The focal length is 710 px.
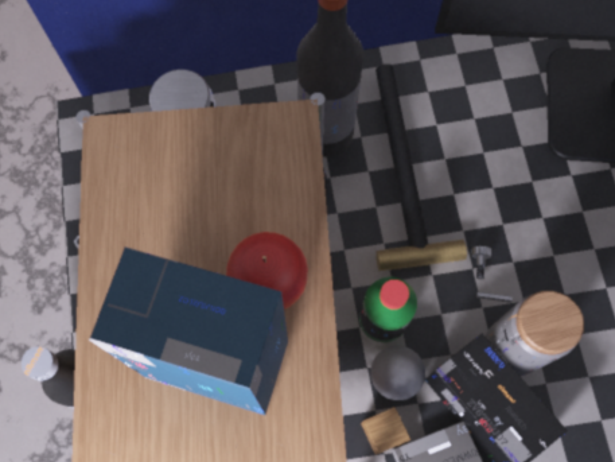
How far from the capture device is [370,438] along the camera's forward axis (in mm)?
827

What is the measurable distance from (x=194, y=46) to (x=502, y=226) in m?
0.571

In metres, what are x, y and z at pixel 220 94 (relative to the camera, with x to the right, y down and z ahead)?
(-0.125, -0.194, 1.018)

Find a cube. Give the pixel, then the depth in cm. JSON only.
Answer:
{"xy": [385, 431], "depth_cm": 82.1}

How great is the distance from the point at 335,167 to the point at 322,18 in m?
0.271

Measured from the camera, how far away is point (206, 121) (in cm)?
64.1

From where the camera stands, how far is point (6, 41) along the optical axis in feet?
6.673

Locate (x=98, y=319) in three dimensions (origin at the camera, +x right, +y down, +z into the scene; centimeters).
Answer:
(-12.5, 5.3, 42.0)

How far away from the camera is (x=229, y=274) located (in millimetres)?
548

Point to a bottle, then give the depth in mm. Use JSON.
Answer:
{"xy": [388, 309], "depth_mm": 797}

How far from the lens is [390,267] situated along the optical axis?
911 mm

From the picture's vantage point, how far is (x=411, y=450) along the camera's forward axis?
32.53 inches

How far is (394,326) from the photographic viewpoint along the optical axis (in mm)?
812

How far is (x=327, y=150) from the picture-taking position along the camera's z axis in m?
0.965

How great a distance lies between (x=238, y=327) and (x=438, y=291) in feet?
1.781
